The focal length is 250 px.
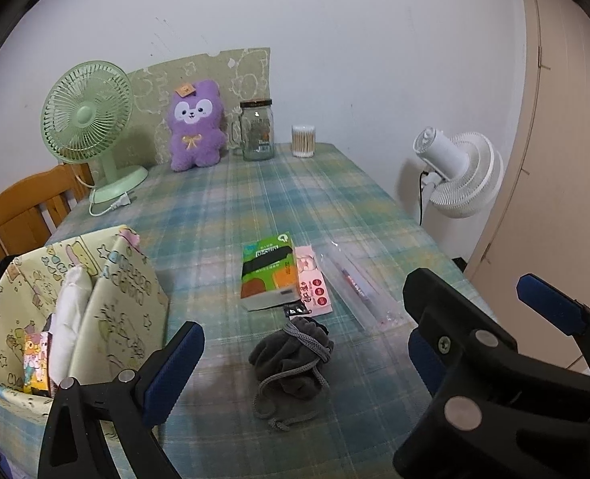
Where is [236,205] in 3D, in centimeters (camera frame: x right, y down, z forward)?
(-9.3, -5.5, 38.0)

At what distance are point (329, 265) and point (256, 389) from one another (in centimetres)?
13.8

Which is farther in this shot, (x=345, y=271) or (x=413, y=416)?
(x=345, y=271)

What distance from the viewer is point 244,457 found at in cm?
11.6

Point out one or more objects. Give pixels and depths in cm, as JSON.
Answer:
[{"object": "patterned fabric bin", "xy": [114, 294], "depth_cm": 12.4}, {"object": "plaid table", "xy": [262, 198], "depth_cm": 39.5}, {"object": "grey drawstring pouch", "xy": [292, 356], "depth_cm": 15.4}]

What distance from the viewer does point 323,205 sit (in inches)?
14.59

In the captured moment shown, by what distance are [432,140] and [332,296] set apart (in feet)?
1.746

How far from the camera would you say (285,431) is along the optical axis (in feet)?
0.440

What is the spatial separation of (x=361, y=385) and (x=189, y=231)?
287mm

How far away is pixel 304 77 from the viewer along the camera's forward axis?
54.4cm

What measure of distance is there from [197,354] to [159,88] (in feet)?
2.138

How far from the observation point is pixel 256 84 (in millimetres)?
534

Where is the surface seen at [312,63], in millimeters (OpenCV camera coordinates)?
(39, -460, 521)

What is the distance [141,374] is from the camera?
0.064 meters

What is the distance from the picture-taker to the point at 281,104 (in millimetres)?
580

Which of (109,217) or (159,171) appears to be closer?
(109,217)

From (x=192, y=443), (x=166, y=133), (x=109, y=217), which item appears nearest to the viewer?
(x=192, y=443)

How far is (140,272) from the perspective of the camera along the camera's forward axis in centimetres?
17.0
